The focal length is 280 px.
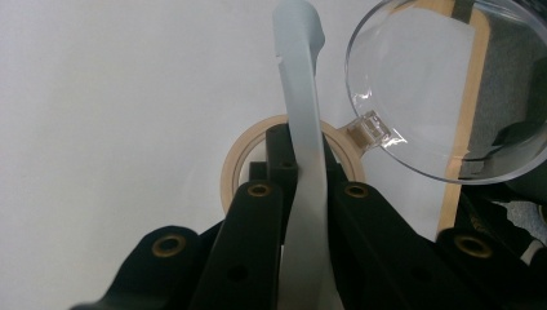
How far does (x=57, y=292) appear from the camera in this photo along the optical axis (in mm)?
216

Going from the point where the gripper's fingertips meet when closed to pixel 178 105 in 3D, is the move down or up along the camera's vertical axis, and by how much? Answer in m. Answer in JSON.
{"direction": "up", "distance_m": 0.039}

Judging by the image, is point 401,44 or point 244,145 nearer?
point 244,145

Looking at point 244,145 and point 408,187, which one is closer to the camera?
point 244,145

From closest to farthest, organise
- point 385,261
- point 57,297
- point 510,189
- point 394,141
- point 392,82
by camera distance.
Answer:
point 385,261 → point 394,141 → point 57,297 → point 392,82 → point 510,189

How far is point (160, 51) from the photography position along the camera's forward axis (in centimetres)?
25.1

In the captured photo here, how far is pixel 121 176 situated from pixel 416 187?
26.1 centimetres

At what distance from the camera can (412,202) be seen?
25.7 centimetres

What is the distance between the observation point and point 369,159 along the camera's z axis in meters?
0.26

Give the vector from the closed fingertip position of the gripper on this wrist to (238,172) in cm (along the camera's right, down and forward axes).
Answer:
(-2.4, 1.4, 4.2)

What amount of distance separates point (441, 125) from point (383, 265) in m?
0.26

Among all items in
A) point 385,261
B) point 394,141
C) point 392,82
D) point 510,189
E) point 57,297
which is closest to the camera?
point 385,261

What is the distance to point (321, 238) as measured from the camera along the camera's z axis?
0.08 m

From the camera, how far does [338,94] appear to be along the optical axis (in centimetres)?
26.7

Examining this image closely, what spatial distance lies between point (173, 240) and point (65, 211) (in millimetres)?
218

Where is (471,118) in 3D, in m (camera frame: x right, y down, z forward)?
(0.197, -0.037, 0.277)

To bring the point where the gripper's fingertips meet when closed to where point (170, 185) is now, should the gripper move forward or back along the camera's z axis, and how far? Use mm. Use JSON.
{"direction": "forward", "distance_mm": 128}

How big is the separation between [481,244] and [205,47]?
252 mm

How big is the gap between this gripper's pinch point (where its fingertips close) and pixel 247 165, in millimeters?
50

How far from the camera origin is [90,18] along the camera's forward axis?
24.9 cm

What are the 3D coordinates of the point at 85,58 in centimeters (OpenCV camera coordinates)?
(-16.5, -8.5, 24.4)

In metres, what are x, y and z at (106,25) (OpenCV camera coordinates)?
(-0.150, -0.117, 0.250)

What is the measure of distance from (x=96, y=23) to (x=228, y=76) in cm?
12.7

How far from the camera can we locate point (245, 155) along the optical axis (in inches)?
5.96

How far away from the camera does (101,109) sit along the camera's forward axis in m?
0.24

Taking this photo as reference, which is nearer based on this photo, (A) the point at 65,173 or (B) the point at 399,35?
(A) the point at 65,173

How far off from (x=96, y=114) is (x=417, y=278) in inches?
10.38
